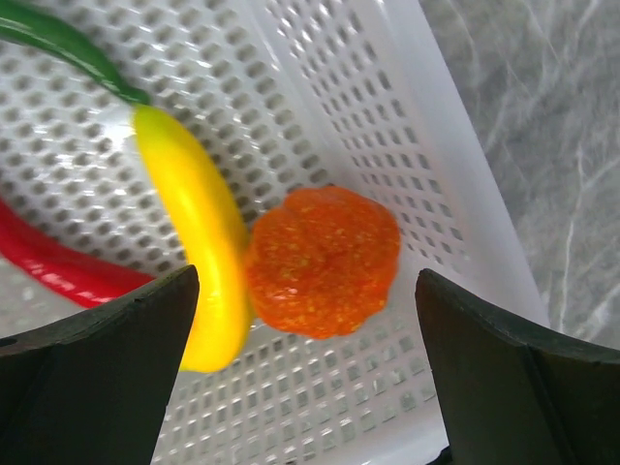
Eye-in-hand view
Q1. Sighting down the gripper, is the white basket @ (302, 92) within 2 in of that line?
A1. Yes.

Q2. The distance from the gripper fingertips to the green pepper is what?
A2. ~6.9 in.

Q3. Along the direction of approach, how far does the white basket lie ahead of the tips?
A3. ~4.1 in.

Q4. What's the camera's distance to the red chili?
A4. ~8.2 in.

Q5. What's the horizontal offset of the red chili from the tool tip in this view?
A5. 4.8 in to the left.

